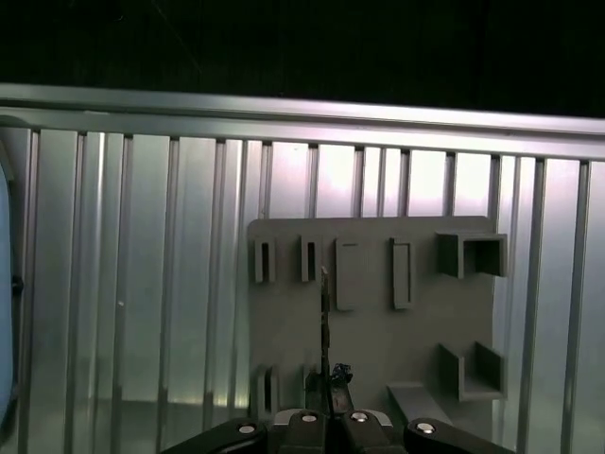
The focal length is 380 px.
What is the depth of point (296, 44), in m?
1.101
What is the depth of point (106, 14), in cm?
111.3
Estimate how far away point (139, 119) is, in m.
0.316
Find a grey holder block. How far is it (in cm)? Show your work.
Pixel: (474, 375)
Edge pixels: (439, 372), (505, 372)
Apparent span = 505 - 439 = 66 px
Real span ≈ 5.0 cm
Depth = focal length · real span / apparent span = 380 · 5.0 / 66 = 28.8 cm
